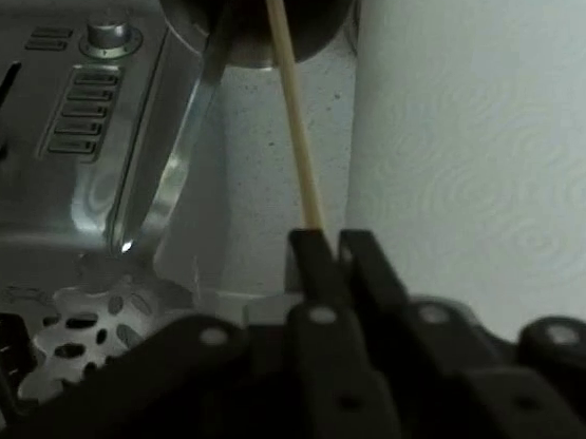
Please report the distance between the lens and point (209, 196). (in cm)

51.0cm.

How far from the camera would you say point (347, 345) is? (in cm)

12.1cm.

Which is the more faraway one, point (497, 98) or point (45, 217)?

Point (45, 217).

Pick the farther one: point (496, 423) or point (363, 93).

Point (363, 93).

Length of the straight line joining point (209, 196) and point (347, 345)? (in cm)

39.5cm.

distance camera point (89, 179)
(in cm)

37.5cm.

